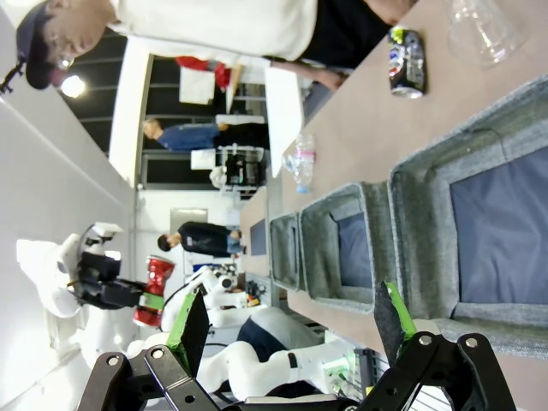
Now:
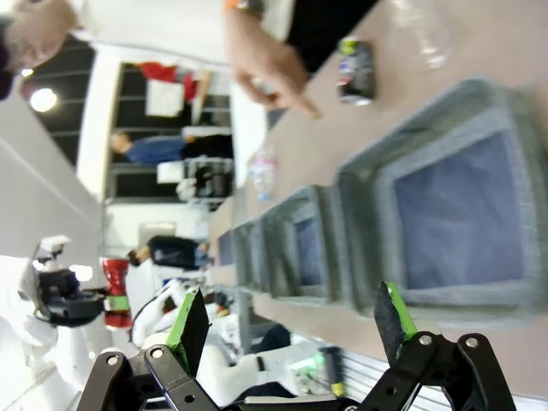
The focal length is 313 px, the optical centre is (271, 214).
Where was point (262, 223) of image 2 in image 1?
[301, 219]
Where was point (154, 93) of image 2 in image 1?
[186, 81]
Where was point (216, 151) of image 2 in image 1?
[249, 140]
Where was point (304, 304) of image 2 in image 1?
[345, 308]
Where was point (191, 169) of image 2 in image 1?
[223, 156]
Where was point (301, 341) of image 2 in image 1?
[336, 339]
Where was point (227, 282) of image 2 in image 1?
[259, 272]
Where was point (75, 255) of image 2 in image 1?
hidden
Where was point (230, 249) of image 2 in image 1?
[263, 240]
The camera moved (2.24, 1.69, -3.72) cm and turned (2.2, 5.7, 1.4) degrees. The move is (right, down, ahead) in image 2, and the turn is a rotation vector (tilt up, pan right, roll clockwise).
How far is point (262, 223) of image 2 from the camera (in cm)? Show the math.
Match in image 1: (301, 219)
Lens distortion: small
Without the rotation = (301, 219) rotated by (-2.2, -5.7, -1.4) degrees = (270, 231)
Shift in x = 270 - 262 = 8 px, too small to triangulate
Estimated depth: about 78.2 cm
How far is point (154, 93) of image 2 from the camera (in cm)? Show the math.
Match in image 1: (186, 81)
Lens distortion: too large to triangulate
Estimated depth: about 495.2 cm
